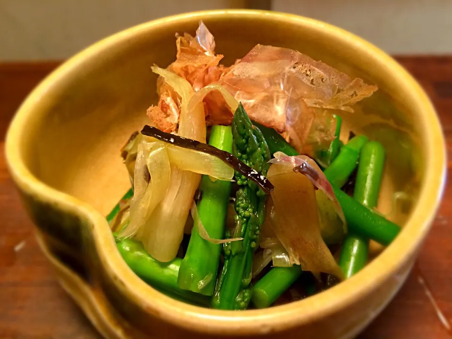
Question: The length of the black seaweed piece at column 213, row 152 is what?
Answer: It comes to about 4 cm.

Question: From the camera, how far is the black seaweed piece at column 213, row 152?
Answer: I'd estimate 18 cm.

